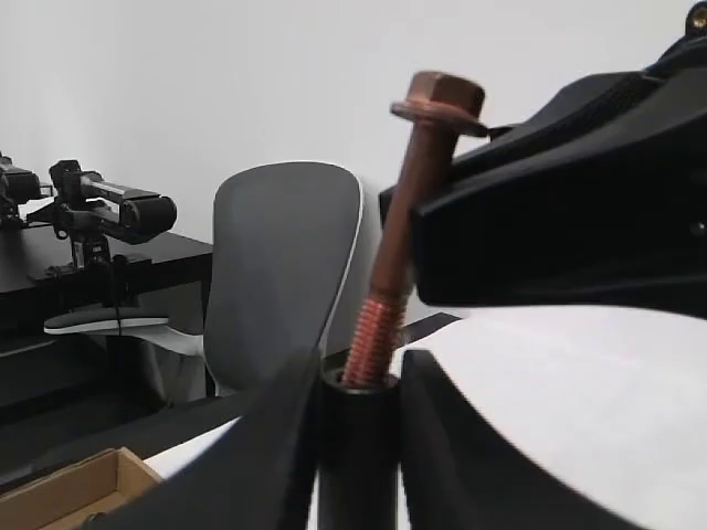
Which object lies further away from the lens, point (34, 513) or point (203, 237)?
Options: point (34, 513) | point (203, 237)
point (203, 237)
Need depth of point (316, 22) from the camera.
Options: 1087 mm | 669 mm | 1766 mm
1087 mm
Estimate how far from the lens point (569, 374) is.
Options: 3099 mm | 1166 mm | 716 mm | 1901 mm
716 mm
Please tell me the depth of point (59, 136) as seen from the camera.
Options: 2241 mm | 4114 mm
2241 mm
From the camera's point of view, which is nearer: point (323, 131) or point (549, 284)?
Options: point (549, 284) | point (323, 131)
point (549, 284)
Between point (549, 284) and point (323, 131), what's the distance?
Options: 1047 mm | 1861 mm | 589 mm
1047 mm
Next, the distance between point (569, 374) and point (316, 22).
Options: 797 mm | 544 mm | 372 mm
797 mm
